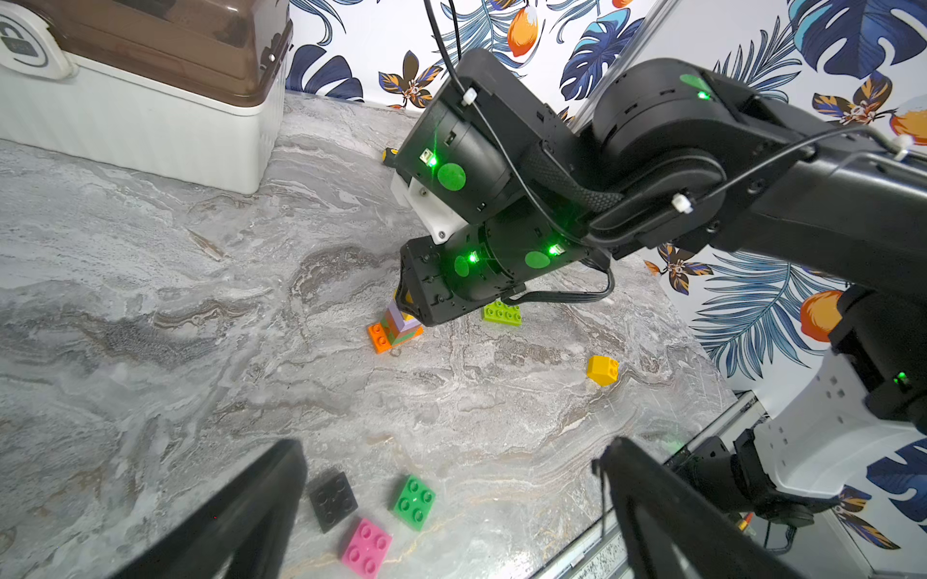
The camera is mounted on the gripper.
Left or right in the image: which way should the green brick at (416, 499) be moved to line up with the gripper?
=> right
Is the pink brick at (368, 547) to the left of the fingers? Return a boolean.
=> True
do the fingertips overshoot the pink brick at (368, 547) when the gripper goes 0.04 m forward? Return a boolean.
=> False
